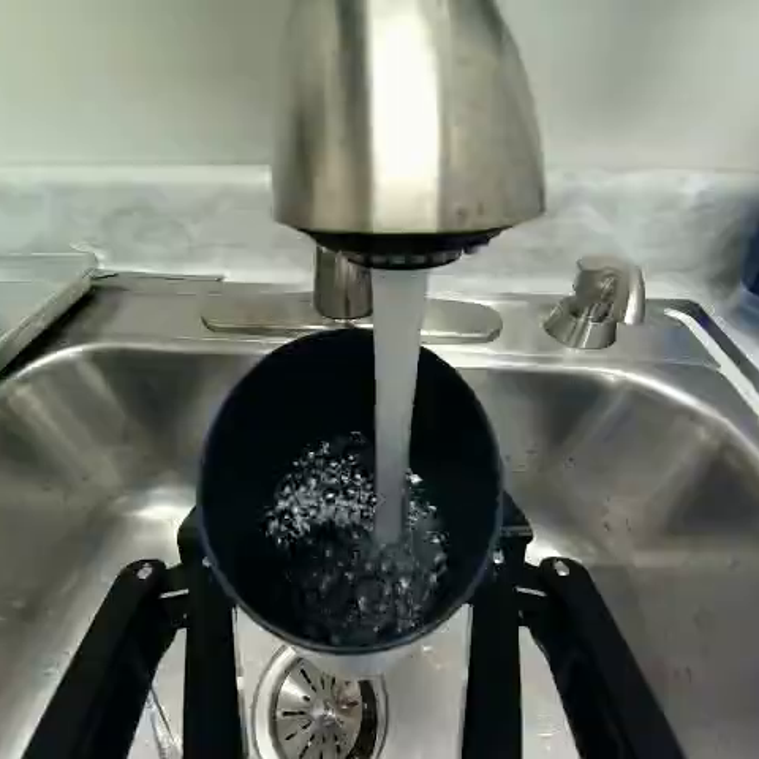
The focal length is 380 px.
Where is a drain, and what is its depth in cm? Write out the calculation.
Pixel: (312, 715)
Opposite edges: (255, 703), (385, 703)
Size in pixels = 385 − 255 = 130 px
Actual size ≈ 11.0 cm
Distance = focal length × actual size / size in pixels = 380 × 11.0 / 130 = 32.2 cm
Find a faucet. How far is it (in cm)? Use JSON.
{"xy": [622, 283], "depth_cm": 23.2}
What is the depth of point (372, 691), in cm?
32.0
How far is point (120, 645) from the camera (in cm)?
9.7
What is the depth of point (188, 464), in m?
0.40
